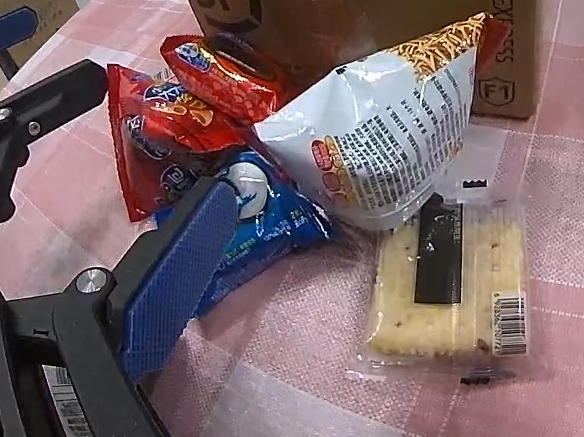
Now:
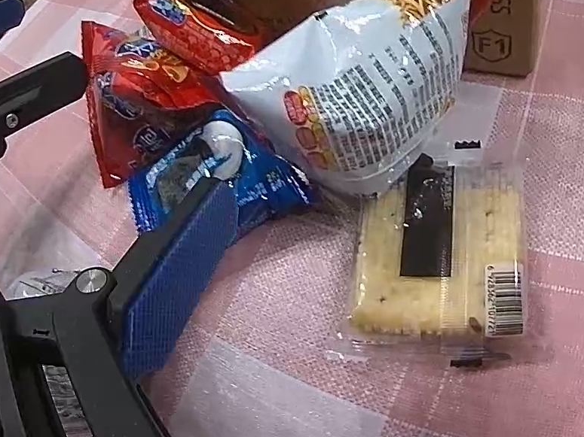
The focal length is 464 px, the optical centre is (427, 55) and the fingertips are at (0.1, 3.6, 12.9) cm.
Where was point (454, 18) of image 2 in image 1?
[462, 72]
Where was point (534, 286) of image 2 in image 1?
[536, 311]
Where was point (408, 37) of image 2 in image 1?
[421, 90]
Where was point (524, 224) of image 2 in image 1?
[527, 256]
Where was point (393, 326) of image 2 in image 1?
[409, 348]
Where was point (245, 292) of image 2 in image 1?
[270, 320]
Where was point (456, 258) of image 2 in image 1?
[465, 286]
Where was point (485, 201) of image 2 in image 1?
[491, 236]
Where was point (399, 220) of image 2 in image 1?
[412, 252]
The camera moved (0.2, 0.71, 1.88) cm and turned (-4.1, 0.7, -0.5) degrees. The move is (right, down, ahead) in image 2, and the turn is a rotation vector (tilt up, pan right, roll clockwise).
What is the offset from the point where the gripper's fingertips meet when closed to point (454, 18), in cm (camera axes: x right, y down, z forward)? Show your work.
Match in image 1: (462, 72)
Lens distortion: small
Without the rotation = (462, 72) rotated by (4.1, -0.7, 0.5) degrees = (456, 39)
Disparity in y = 39 - 18 = 21 px
Pixels from centre = 39 - 55 = -16 px
Depth = (focal length * move down - pixels from centre * move ahead) / disparity = (464 * 0.71 - (-16) * 1.88) / 21 = (329.44 - (-30.08)) / 21 = 359.52 / 21 = 17.1 cm
Right of the camera = (x - centre x) * depth / focal length = (454 - 427) * 17.1 / 464 = 1.0 cm
Down from the camera = (y - centre y) * depth / focal length = (18 - 55) * 17.1 / 464 = -1.4 cm
Offset = (right, down, depth) - fingertips = (1.0, -1.4, 17.1) - (0.1, 3.6, 12.9) = (0.9, -5.0, 4.2) cm
If I closed now, would that point be between the fingertips? no
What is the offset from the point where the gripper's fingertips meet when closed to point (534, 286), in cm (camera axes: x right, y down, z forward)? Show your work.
Match in image 1: (536, 311)
Lens distortion: too large to triangulate
Estimated depth ≈ 16.2 cm
Right of the camera ≈ 4.2 cm
Down from the camera ≈ 9.1 cm
Offset = (right, down, depth) - fingertips = (4.2, 9.1, 16.2) - (0.1, 3.6, 12.9) = (4.1, 5.5, 3.3) cm
If I closed now, would that point be between the fingertips? no
